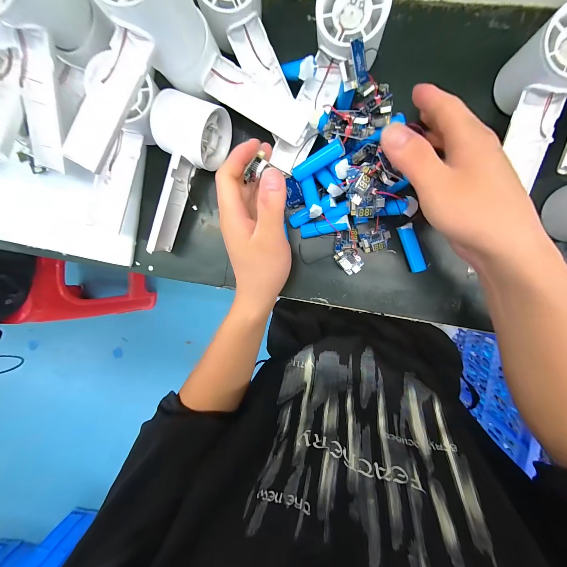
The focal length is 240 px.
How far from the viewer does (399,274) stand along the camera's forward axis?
26.3 centimetres

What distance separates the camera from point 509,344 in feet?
0.66

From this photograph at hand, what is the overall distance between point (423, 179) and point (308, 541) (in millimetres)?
246

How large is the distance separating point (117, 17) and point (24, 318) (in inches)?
33.77

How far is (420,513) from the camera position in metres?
0.17

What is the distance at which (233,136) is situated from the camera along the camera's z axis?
258 mm

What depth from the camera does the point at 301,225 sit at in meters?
0.26

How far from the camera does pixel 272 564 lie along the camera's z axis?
0.474 feet

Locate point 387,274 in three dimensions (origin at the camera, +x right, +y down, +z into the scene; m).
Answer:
(0.115, -0.009, 0.264)

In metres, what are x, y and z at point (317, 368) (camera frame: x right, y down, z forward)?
(0.044, 0.113, 0.318)

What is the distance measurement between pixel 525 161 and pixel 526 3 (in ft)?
0.51

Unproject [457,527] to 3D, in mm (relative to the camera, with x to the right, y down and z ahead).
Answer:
(123, 173, 170)

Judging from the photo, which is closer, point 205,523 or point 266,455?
point 205,523

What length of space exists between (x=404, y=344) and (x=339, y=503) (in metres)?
0.25

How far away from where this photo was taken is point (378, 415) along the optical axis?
260mm

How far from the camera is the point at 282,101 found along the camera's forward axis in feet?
0.77

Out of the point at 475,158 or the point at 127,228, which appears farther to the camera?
the point at 127,228

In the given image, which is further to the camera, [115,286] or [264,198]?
[115,286]

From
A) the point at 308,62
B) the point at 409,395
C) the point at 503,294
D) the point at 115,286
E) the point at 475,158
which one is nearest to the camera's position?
the point at 475,158

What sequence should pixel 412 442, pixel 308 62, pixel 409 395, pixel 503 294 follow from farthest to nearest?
pixel 409 395, pixel 412 442, pixel 308 62, pixel 503 294

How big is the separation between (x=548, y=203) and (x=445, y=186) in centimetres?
18.8

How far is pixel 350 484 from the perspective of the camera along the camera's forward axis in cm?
19.4
